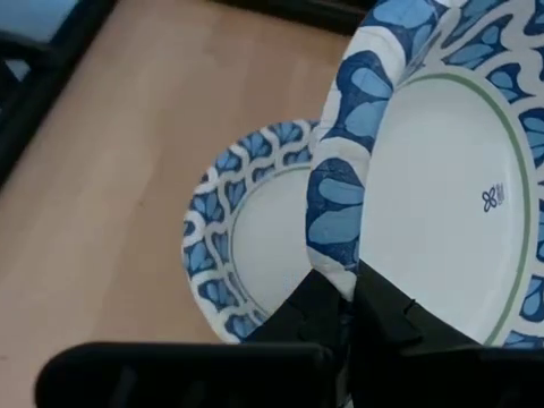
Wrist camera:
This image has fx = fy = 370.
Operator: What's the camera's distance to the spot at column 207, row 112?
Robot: 34.2 cm
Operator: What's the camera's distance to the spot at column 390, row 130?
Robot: 14.1 cm
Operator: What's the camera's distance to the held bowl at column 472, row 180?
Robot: 15.8 cm
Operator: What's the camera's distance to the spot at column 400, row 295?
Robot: 7.5 cm
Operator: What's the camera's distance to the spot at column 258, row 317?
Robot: 24.4 cm
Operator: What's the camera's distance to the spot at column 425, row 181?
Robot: 14.9 cm
